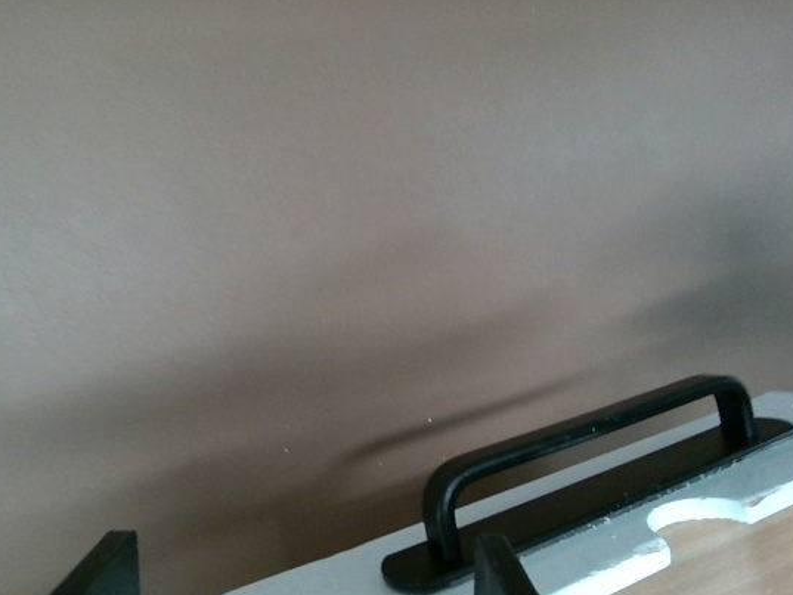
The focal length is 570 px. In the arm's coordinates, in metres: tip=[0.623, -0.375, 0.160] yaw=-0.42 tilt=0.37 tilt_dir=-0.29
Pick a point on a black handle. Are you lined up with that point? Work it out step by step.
Black handle: pixel (436, 563)
Spot straight below the gripper: (220, 434)
Error right in the picture ≈ 0.053 m
Error up in the picture ≈ -0.023 m
Picture right, in the arm's axes = (cos(yaw), sin(yaw)) = (cos(-0.42), sin(-0.42)) = (0.913, -0.408)
Picture up, in the arm's axes = (-sin(yaw), cos(yaw)) = (0.408, 0.913)
Move = error right × picture right + error up × picture up = 0.053 × (0.913, -0.408) + (-0.023) × (0.408, 0.913) = (0.039, -0.043) m
Goal = tip + move = (0.623, -0.375) + (0.039, -0.043) = (0.662, -0.418) m
Length of the move = √(0.039² + (-0.043)²) = 0.058 m
Lined up (within 0.02 m)? 0.058 ≥ 0.02, so no
